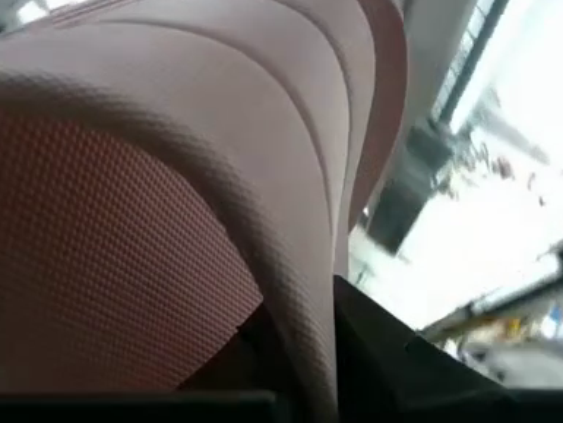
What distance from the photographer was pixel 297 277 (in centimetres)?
7.0

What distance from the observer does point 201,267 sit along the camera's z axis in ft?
0.444

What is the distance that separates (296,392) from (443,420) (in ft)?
0.073

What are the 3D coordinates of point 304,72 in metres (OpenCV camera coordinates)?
(0.005, -0.030, 0.102)

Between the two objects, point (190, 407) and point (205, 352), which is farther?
point (205, 352)

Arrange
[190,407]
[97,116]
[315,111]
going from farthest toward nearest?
1. [315,111]
2. [97,116]
3. [190,407]

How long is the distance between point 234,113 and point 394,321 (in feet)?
0.144

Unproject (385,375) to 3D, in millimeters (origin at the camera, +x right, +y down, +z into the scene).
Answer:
(14, 22, 63)

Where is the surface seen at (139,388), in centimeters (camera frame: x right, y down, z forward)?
(-4.2, 5.2, 13.7)

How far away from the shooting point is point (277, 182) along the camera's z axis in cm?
7.6

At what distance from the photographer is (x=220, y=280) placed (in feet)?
0.459

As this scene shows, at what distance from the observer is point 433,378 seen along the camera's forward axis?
0.203ft

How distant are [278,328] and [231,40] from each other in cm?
5.5

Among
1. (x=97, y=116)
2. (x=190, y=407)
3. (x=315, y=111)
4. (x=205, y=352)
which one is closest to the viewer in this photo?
(x=190, y=407)

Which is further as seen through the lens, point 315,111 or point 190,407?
point 315,111

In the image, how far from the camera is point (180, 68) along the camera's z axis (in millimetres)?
74

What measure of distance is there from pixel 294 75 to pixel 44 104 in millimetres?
51

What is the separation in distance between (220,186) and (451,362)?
0.040 m

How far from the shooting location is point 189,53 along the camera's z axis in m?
0.079

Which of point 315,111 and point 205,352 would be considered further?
point 205,352

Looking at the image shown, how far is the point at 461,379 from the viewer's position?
2.43 inches

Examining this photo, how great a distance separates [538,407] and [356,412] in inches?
1.58

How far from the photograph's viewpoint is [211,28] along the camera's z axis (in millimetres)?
90
